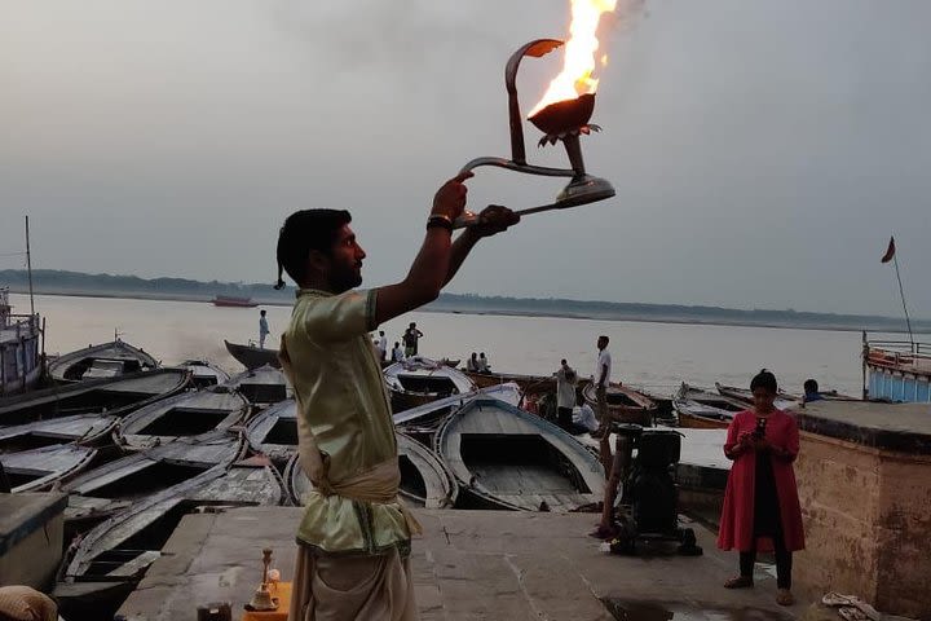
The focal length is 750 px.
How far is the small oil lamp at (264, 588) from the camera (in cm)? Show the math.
Endpoints: (264, 548), (268, 611)
True size ~ 31.3 cm
Apparent size = sqrt((268 - 264)**2 + (611 - 548)**2) = 63 px
Depth = focal length * true size / apparent size = 750 * 31.3 / 63 = 372.6 cm
